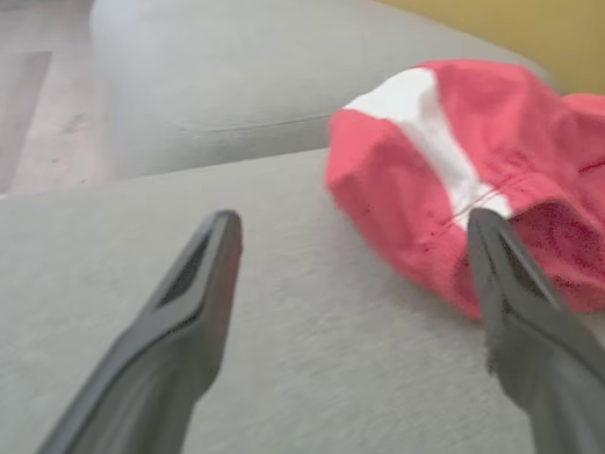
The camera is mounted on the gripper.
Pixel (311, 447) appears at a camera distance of 20.2 centimetres.
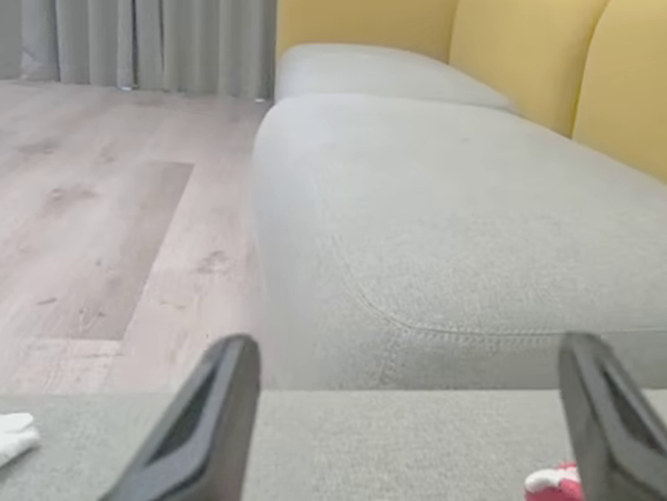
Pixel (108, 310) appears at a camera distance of 134.0 centimetres.
